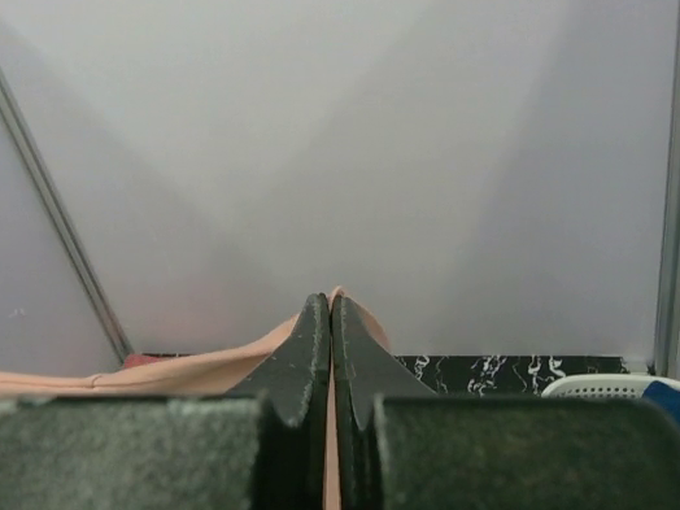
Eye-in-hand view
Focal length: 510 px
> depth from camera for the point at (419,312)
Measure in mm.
1021 millimeters.
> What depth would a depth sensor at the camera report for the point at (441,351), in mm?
1059 millimeters.
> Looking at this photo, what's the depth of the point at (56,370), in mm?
1106 millimeters.
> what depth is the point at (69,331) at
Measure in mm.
1145 millimeters.
